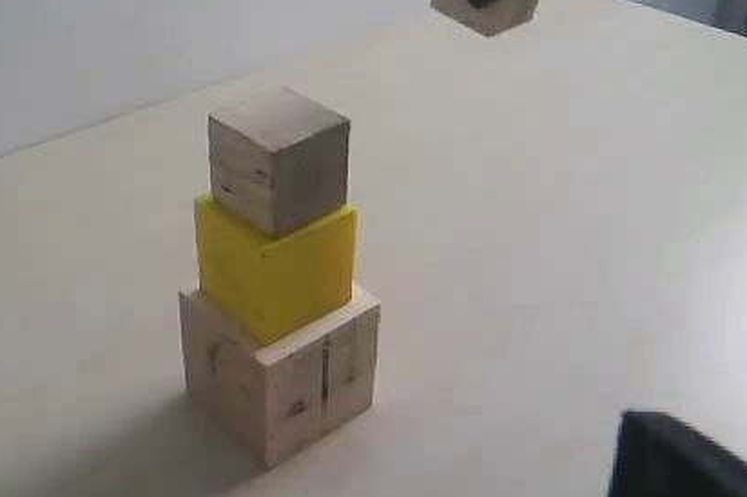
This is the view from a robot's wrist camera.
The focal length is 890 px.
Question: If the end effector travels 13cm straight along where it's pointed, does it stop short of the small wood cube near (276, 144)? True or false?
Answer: True

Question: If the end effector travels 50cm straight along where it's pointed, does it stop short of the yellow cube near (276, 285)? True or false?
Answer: False

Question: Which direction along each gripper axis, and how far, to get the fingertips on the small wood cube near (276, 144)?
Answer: 0.1cm to the left, 3.3cm down and 29.2cm forward

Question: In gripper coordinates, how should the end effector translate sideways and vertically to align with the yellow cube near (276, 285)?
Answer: 0.1cm to the left and 10.5cm down

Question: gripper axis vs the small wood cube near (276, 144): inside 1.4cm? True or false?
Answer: False

